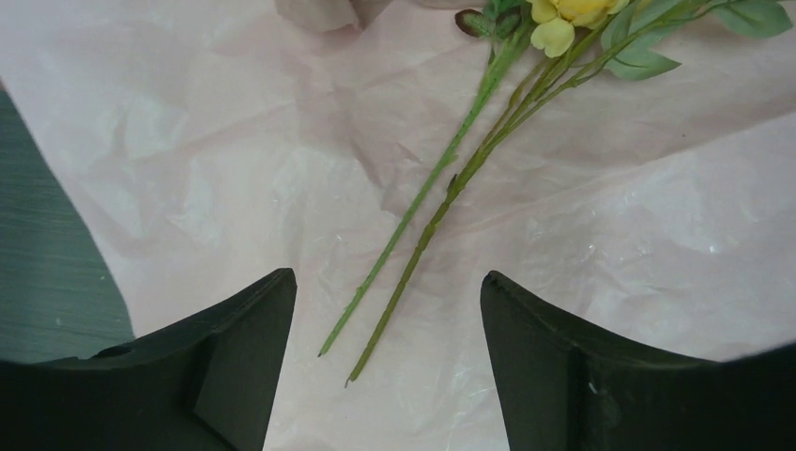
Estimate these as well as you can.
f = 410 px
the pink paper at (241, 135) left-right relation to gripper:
left
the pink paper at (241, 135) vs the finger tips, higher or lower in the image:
higher
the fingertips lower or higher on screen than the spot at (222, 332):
higher
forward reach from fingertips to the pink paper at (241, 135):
18.1 centimetres
